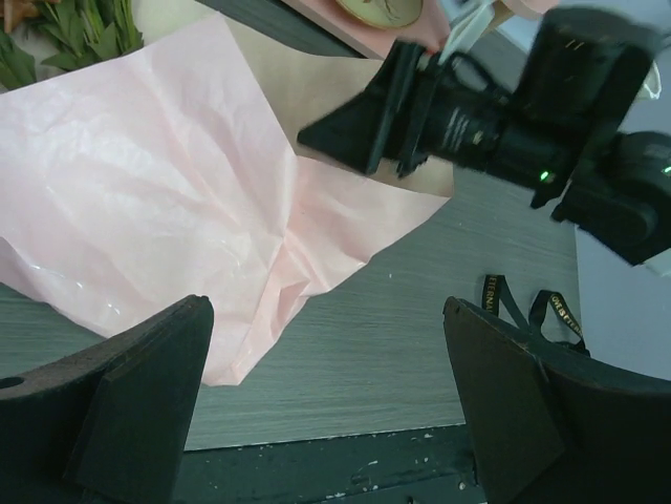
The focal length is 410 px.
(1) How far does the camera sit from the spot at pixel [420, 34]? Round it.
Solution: 23 in
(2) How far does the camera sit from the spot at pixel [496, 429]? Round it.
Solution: 4 in
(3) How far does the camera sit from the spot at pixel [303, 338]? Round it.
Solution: 17 in
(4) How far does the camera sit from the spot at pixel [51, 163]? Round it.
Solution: 11 in
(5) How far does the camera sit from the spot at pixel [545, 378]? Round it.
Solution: 3 in
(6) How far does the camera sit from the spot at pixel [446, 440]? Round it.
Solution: 21 in
